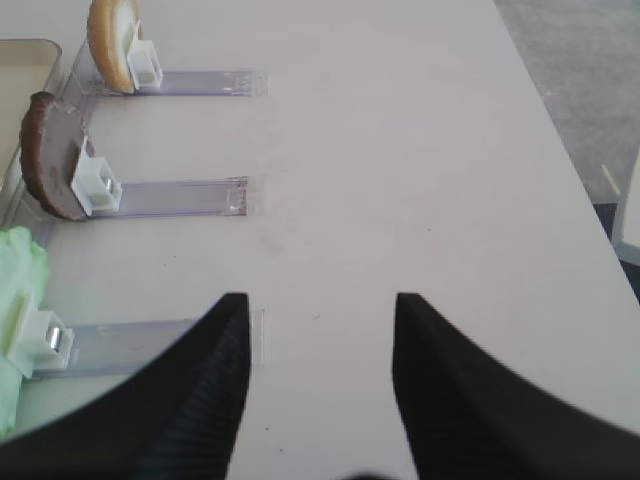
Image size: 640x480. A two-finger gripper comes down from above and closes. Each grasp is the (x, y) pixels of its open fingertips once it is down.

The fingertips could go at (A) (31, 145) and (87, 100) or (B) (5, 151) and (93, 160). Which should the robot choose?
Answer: B

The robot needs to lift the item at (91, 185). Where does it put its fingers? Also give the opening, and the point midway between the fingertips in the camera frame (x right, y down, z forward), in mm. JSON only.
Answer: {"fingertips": [[7, 146], [96, 145]], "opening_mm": 60, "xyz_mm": [-188, -55, 342]}

